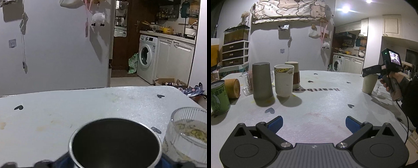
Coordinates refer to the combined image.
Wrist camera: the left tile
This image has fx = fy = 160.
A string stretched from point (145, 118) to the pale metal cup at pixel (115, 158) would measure twenty-three centimetres.
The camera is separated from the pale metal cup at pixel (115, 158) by fifteen centimetres.
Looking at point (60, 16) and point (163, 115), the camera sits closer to point (163, 115).
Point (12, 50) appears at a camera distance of ninety-eight centimetres.
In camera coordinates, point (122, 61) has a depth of three hundred thirty-five centimetres.
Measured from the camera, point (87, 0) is ninety-six centimetres away.
